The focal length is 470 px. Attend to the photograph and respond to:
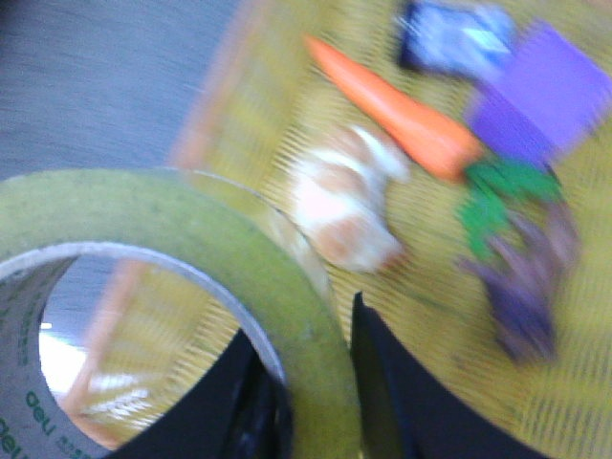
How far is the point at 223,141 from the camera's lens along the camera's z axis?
1.026ft

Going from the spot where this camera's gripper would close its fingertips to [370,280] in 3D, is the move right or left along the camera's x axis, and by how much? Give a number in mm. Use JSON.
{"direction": "right", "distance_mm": 46}

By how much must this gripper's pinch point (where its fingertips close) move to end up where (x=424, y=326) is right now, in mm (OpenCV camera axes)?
(83, 45, 219)

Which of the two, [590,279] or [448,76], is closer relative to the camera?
[590,279]

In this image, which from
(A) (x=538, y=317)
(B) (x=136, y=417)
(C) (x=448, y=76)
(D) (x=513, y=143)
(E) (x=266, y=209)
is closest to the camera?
(E) (x=266, y=209)

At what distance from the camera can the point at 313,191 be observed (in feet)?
1.05

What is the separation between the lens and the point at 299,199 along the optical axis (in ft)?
1.08

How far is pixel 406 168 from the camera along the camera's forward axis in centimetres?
35.1

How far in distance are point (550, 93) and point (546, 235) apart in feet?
0.32

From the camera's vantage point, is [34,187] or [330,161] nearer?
[34,187]

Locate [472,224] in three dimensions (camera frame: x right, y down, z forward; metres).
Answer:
(0.127, 0.004, 0.353)

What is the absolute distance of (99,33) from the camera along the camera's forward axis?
401 millimetres

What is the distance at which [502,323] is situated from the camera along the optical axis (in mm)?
313

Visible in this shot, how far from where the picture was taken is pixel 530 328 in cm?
30.4

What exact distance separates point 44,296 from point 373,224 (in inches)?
8.45

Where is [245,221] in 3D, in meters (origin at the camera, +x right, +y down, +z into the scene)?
(-0.012, 0.001, 0.098)

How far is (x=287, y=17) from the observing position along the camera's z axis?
0.33 metres

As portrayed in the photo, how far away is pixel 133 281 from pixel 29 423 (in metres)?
0.15

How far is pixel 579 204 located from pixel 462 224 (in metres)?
0.09

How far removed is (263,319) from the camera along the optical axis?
3.78 inches

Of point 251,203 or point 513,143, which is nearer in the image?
point 251,203

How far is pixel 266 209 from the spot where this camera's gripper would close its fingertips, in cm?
3.6

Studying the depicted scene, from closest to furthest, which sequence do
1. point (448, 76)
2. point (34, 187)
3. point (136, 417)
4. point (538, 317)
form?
point (34, 187), point (136, 417), point (538, 317), point (448, 76)

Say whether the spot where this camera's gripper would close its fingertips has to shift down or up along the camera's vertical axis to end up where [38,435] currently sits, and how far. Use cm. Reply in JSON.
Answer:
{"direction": "down", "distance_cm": 2.5}

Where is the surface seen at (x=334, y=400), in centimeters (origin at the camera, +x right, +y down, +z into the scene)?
(0.6, 3.7, 9.7)

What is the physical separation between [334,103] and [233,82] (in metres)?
0.09

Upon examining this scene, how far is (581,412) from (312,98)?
0.918ft
